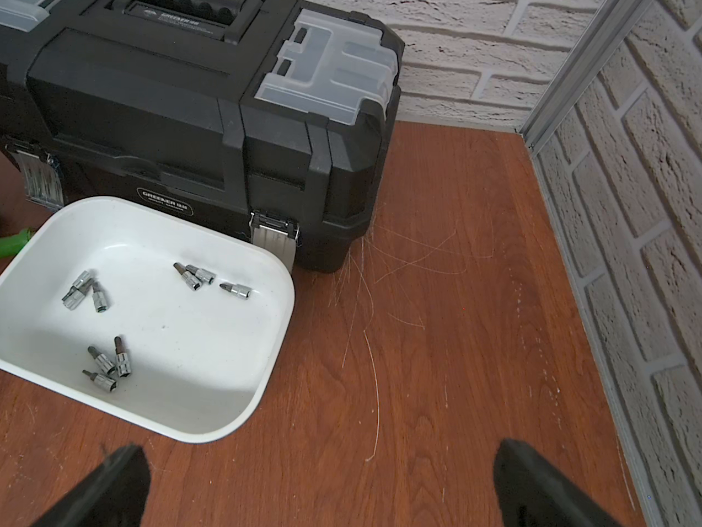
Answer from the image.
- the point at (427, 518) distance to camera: 32.9 cm.
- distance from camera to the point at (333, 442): 34.3 cm.
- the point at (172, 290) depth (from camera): 37.3 cm.
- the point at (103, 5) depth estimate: 30.9 cm.
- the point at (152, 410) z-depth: 31.9 cm.
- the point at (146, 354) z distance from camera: 34.2 cm.
